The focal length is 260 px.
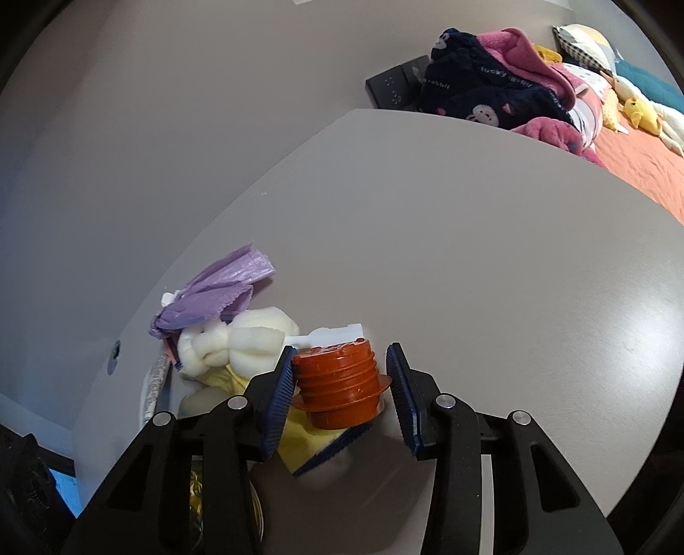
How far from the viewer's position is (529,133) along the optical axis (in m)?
0.223

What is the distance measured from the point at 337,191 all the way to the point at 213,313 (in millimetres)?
166

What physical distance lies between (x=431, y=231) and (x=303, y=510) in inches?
7.75

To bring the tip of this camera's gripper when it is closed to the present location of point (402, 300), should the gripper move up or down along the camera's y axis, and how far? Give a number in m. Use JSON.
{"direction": "up", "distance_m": 0.028}

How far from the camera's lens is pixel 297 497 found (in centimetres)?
11.3

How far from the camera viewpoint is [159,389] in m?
0.171

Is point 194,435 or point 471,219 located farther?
point 471,219

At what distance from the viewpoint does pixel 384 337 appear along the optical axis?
14.8cm

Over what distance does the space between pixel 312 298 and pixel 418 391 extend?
4.62 inches

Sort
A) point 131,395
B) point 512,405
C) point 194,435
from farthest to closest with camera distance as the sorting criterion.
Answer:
1. point 131,395
2. point 512,405
3. point 194,435

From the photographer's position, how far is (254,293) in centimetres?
21.6

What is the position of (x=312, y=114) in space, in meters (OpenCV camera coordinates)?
(-0.048, -0.266, 0.339)

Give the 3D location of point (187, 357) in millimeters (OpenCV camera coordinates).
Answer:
(-89, 40, 127)

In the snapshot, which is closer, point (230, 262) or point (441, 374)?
point (441, 374)

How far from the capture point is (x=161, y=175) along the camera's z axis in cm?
26.6

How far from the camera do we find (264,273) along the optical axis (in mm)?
196

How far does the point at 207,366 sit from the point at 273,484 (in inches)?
3.29

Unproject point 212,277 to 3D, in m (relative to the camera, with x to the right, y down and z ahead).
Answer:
(-0.102, -0.008, 0.185)

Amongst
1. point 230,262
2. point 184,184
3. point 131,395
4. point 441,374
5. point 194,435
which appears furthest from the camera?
point 184,184

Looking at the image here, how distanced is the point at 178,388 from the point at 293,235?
0.186 metres

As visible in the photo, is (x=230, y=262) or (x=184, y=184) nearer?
(x=230, y=262)

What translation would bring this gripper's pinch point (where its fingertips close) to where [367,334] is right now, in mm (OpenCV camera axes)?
(13, -8, 24)

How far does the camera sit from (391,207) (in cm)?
20.1

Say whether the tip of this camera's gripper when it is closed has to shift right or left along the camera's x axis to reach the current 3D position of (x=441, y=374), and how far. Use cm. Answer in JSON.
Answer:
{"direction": "right", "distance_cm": 4.9}

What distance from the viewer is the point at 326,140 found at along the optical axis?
1.085ft

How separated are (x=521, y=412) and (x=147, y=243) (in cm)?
43.2

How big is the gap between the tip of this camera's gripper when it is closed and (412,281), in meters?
0.065
